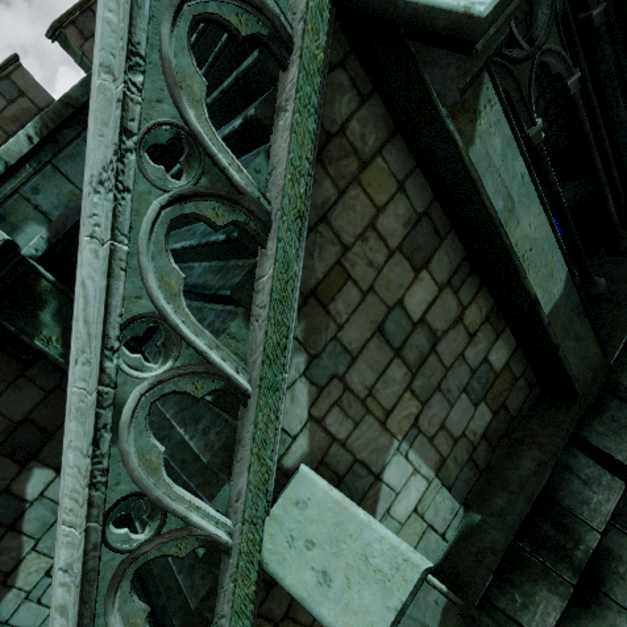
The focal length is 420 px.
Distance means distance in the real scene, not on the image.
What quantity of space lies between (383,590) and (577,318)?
132 inches

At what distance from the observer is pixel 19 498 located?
426cm

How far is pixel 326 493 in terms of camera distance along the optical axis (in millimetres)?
3079

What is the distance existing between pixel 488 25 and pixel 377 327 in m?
2.03

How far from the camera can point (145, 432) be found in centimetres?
247

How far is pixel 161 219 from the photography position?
2.43m

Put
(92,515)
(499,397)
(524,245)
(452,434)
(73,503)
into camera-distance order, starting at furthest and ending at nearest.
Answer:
(499,397)
(452,434)
(524,245)
(92,515)
(73,503)

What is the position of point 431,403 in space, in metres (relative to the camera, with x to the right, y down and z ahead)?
(1.12, 0.87, 4.02)

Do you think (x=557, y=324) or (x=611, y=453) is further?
(x=611, y=453)

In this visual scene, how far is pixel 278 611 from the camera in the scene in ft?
10.6

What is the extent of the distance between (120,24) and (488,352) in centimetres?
400

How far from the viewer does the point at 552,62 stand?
454 cm

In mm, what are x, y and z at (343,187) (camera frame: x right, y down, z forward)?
(213, -919, 3237)

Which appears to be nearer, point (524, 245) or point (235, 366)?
point (235, 366)

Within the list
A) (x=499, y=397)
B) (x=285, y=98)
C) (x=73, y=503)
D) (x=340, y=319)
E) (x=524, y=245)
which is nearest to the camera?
(x=73, y=503)

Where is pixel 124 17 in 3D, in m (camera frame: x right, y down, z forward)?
(-0.93, -1.43, 2.14)

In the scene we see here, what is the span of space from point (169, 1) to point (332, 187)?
1436 millimetres

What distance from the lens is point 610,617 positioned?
161 inches

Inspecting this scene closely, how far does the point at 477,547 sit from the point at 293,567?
2309 millimetres

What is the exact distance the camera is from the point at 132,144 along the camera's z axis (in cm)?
229

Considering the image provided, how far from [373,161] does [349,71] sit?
0.62 m

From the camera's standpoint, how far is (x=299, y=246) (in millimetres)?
2844

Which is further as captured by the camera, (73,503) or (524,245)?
(524,245)
